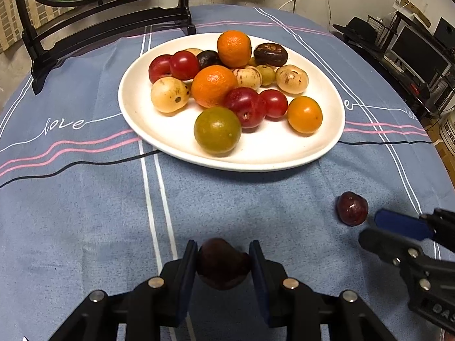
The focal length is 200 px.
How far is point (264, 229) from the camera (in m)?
0.154
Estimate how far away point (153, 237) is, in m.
0.145
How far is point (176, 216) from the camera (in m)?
0.154
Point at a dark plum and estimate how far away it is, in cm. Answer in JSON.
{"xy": [222, 264], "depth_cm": 10.4}
